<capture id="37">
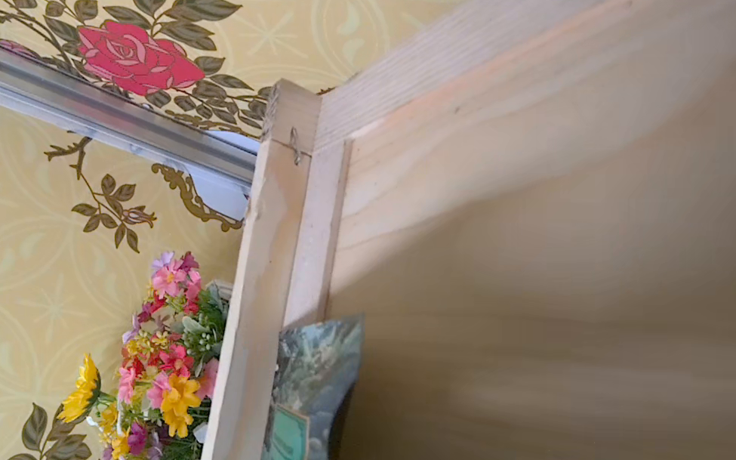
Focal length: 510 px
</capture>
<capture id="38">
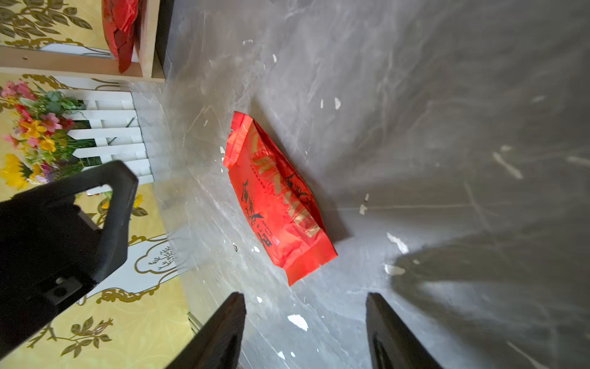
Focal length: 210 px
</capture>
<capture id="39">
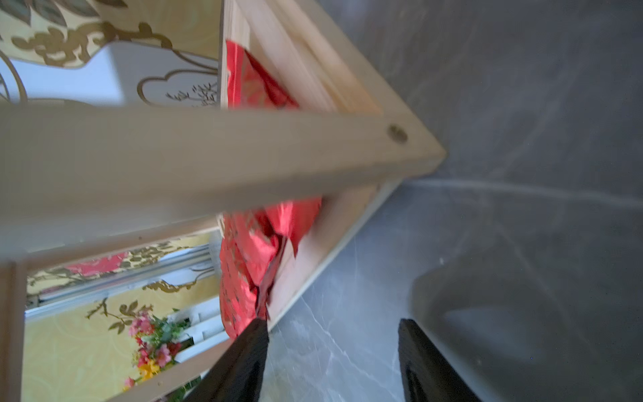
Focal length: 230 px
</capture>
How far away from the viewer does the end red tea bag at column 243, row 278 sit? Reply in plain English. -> That's 16.7 cm.
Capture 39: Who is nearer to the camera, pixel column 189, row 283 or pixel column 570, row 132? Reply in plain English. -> Pixel column 570, row 132, it seems.
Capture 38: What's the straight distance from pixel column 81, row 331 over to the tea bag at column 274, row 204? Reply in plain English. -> The distance is about 78.6 cm.
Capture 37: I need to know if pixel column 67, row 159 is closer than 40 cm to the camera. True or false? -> False.
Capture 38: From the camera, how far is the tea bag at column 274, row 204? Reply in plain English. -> Looks like 12.8 cm.
